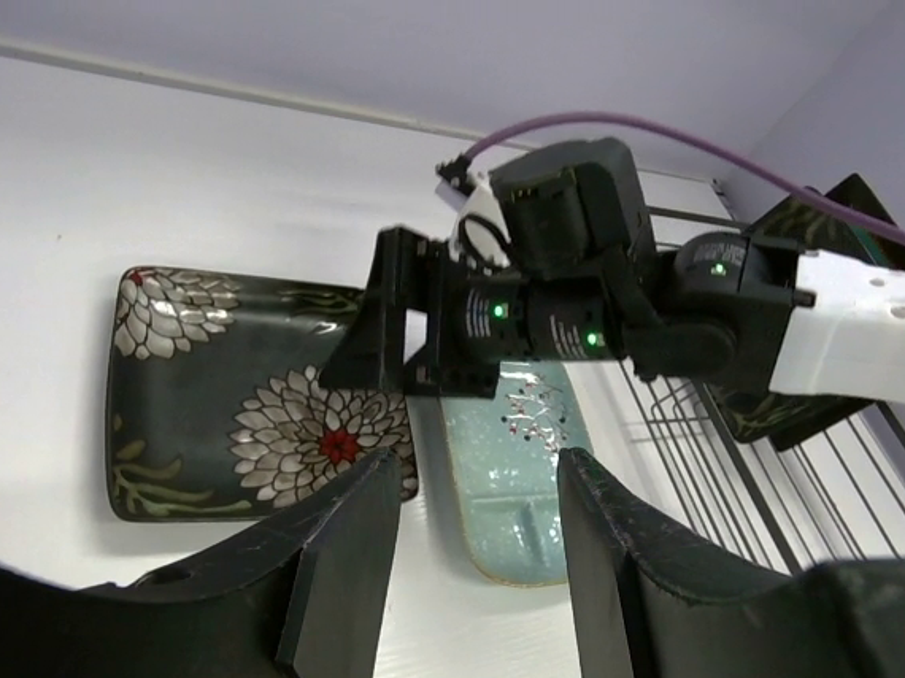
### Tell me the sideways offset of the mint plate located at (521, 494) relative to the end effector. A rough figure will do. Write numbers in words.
Two centimetres to the right

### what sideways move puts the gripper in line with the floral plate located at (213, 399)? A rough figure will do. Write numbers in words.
Nineteen centimetres to the left

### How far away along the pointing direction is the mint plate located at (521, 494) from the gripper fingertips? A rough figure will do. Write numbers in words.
Sixteen centimetres

